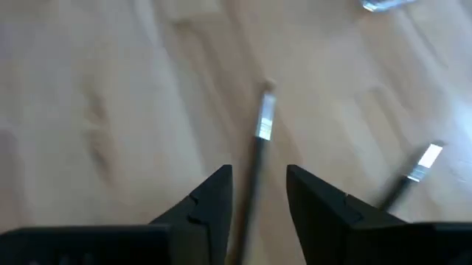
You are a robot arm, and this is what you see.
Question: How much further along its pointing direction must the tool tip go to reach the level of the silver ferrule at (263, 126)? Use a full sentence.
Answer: The approach-axis offset between the TCP and the silver ferrule at (263, 126) is 0.040 m.

